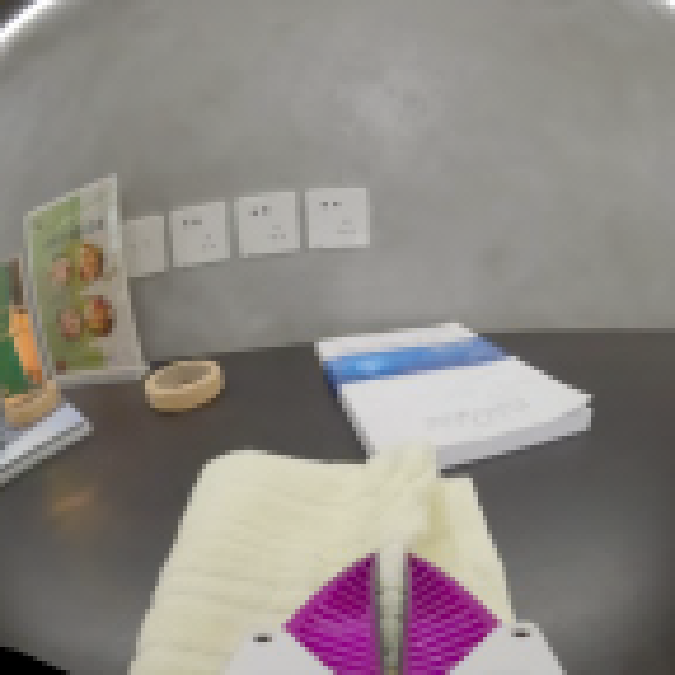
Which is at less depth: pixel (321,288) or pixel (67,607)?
Pixel (67,607)
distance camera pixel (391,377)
Approximately 0.434 m
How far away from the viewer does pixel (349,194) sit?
Approximately 0.566 m
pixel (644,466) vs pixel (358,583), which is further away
Pixel (644,466)
